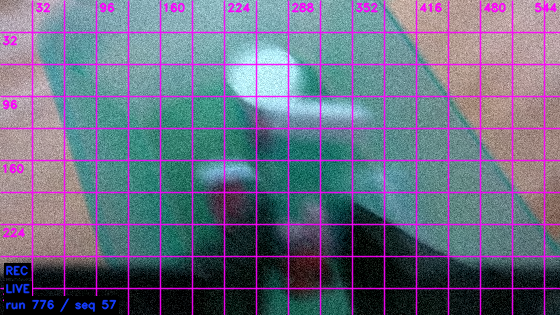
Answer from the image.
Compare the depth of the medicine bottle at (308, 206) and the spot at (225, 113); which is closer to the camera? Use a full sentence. Measured from the camera, the closer of the medicine bottle at (308, 206) and the spot at (225, 113) is the medicine bottle at (308, 206).
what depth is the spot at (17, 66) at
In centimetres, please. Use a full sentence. The distance from the camera to the spot at (17, 66) is 17.7 cm.
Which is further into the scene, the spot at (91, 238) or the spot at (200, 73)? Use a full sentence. Between the spot at (200, 73) and the spot at (91, 238), the one that lies farther from the camera is the spot at (200, 73).
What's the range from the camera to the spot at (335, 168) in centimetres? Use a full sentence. The spot at (335, 168) sits 8.5 cm from the camera.
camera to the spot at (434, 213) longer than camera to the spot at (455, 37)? No
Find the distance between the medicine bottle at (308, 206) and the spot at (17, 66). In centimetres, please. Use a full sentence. Measured in 3D, the distance from the medicine bottle at (308, 206) to the spot at (17, 66) is 20.9 cm.
